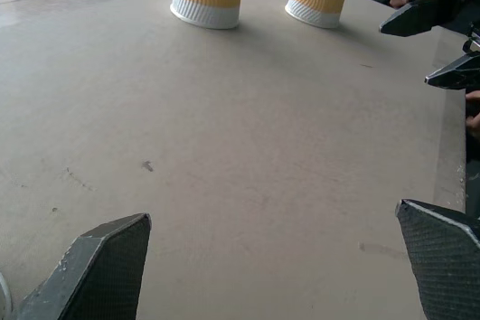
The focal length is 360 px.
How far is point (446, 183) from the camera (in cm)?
25.1
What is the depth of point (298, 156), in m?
0.235
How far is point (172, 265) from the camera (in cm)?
15.6
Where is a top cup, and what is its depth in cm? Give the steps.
Pixel: (211, 6)
Opposite edges: (171, 6), (239, 6)
Size in pixels = 239 - 171 = 68 px
Physical size ≈ 6.8 cm
Distance from the camera = focal length × physical size / size in pixels = 360 × 6.8 / 68 = 36.0 cm
